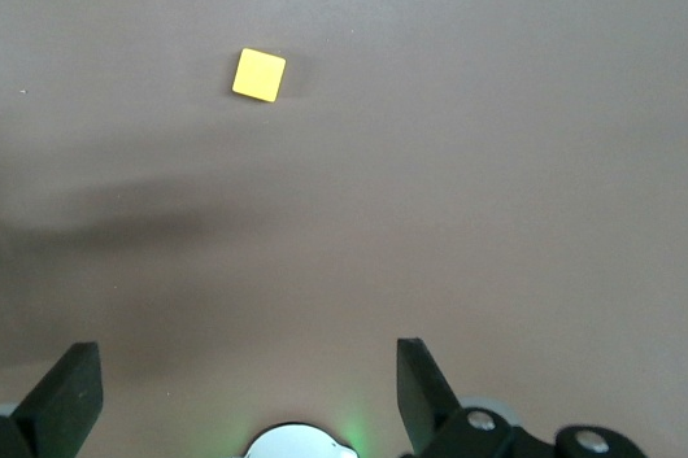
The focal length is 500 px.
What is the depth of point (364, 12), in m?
0.601
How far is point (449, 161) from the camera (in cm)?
64.7
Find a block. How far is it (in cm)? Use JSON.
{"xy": [260, 69], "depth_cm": 58.1}
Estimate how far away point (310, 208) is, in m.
0.657
